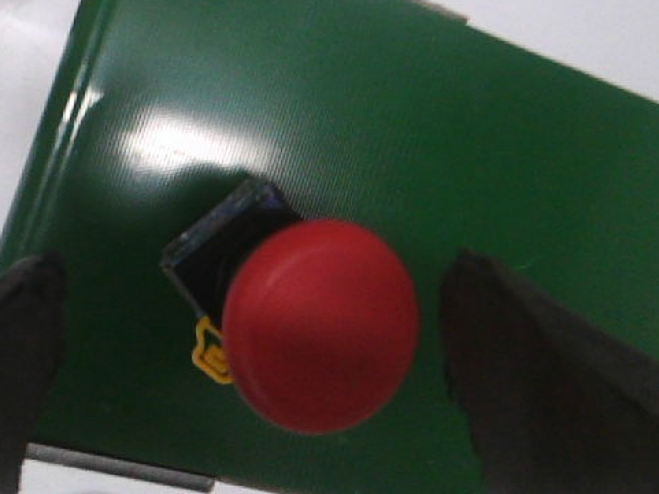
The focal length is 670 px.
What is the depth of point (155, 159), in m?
0.192
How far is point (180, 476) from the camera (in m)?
0.196
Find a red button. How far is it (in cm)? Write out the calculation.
Pixel: (321, 305)
Opposite edges: (303, 222), (338, 430)
Size in pixels = √((338 − 303)² + (430 − 222)²) = 211 px
Real size ≈ 4.1 cm
Distance = focal length × real size ÷ size in pixels = 670 × 4.1 ÷ 211 = 13.0 cm
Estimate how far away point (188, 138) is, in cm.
19.3
